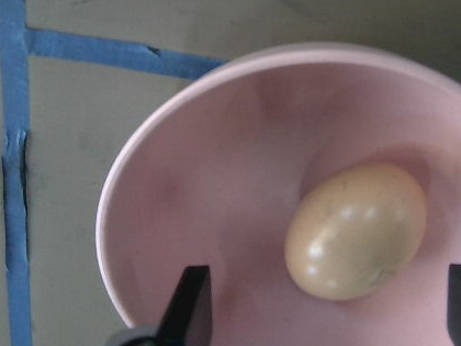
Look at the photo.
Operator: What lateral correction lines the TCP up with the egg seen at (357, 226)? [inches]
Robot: 0.4 inches to the right
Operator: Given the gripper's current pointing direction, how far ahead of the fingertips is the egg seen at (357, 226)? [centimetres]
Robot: 1.2 centimetres
